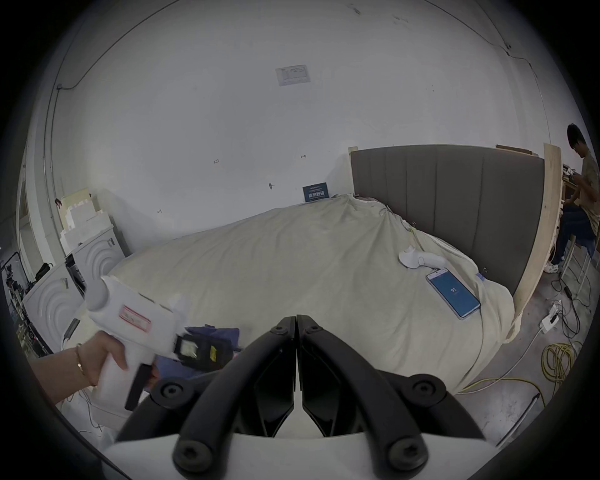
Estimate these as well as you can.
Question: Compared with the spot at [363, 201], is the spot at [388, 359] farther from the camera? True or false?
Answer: False

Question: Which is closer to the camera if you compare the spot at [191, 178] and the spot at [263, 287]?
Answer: spot at [263, 287]

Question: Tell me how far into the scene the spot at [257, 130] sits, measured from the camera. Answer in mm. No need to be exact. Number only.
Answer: 1049

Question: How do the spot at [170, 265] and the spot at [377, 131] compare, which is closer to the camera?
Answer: spot at [170, 265]

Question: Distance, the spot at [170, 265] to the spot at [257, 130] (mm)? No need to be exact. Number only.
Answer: 1002

